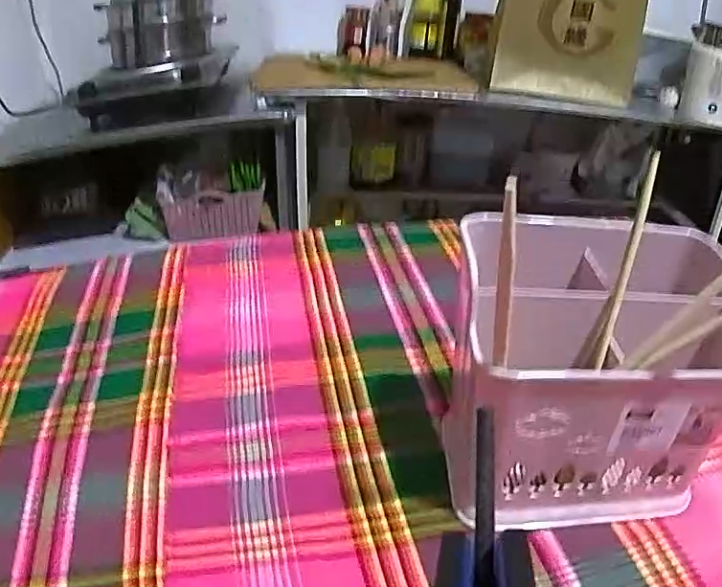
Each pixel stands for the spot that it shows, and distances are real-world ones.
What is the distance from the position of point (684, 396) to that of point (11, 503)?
39.5 centimetres

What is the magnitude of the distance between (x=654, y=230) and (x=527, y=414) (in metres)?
0.139

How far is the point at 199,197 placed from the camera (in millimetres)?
1160

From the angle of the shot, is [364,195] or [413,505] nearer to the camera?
[413,505]

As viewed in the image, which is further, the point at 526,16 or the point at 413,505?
the point at 526,16

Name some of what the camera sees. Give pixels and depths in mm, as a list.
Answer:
- plaid tablecloth (125, 505): 313 mm

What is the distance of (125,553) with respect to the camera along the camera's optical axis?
284 millimetres

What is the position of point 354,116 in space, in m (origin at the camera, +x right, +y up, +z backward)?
(-0.028, 0.439, -1.422)

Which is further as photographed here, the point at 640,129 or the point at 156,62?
the point at 640,129

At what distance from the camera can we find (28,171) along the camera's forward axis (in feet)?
3.910

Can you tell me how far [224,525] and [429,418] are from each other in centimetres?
14.7

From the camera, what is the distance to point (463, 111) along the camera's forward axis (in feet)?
4.743

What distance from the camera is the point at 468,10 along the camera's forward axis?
1411mm

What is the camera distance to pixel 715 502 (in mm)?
296

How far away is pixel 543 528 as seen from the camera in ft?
0.959

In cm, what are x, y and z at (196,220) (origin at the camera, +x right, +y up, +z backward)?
(-34.1, 15.6, -118.3)

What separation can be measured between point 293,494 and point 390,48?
4.343 feet

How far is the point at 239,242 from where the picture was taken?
585 millimetres
